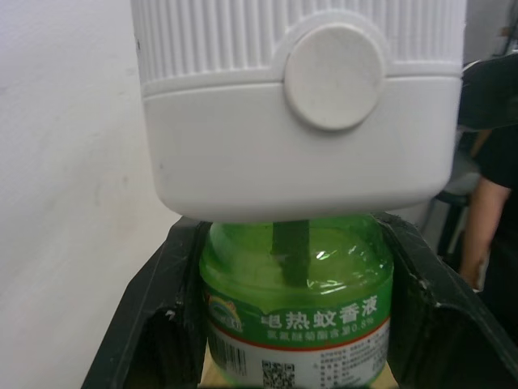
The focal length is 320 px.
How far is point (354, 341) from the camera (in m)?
0.059
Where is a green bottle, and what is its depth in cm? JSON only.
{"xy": [297, 292], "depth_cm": 5.7}
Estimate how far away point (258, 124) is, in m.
0.049
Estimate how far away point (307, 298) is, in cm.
5.6
